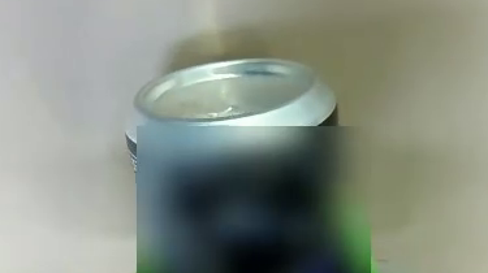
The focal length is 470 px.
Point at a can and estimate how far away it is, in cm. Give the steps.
Pixel: (233, 95)
Edges: (137, 117), (323, 83)
Span in the image = sqrt((323 - 137)^2 + (117 - 83)^2) = 189 px
Real span: about 4.4 cm
Depth = focal length * real span / span in the image = 470 * 4.4 / 189 = 10.9 cm
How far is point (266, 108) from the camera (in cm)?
10.3
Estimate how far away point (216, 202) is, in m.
0.096
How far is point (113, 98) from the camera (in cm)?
14.3
